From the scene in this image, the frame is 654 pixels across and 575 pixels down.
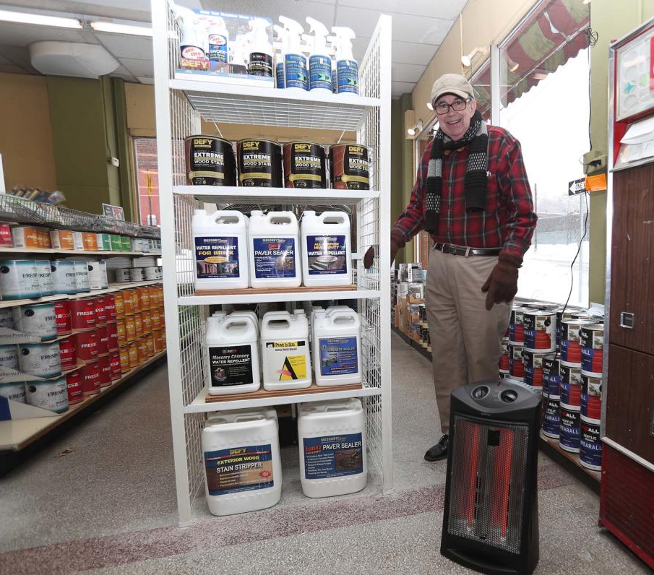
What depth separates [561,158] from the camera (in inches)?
105

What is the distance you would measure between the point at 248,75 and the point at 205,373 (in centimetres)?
124

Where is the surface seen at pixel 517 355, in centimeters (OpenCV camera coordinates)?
(114, 41, 231)

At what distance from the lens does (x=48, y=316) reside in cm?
238

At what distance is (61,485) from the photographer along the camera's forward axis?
1.93m

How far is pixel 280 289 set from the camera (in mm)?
1621

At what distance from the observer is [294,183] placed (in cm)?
165

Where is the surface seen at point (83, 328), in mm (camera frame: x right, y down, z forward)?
(-1698, 286, 2683)

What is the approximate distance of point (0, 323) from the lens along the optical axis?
87.6 inches

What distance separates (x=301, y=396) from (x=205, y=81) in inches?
51.5

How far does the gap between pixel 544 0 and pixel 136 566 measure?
12.9ft

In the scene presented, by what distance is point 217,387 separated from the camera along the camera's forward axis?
1.59m

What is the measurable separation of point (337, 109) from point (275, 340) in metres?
1.08

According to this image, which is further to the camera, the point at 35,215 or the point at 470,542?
the point at 35,215

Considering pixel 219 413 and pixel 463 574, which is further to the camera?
pixel 219 413

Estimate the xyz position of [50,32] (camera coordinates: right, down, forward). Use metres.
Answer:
(-3.09, -2.85, 4.35)

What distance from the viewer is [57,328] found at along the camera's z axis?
2488 mm

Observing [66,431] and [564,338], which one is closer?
[564,338]

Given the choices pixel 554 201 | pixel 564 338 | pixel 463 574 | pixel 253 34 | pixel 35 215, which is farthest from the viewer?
pixel 554 201

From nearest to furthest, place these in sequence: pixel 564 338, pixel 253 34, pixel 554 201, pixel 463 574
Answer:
pixel 463 574, pixel 253 34, pixel 564 338, pixel 554 201

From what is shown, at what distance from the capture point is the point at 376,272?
6.13ft

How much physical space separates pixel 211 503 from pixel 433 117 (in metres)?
4.82

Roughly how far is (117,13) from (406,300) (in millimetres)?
4416
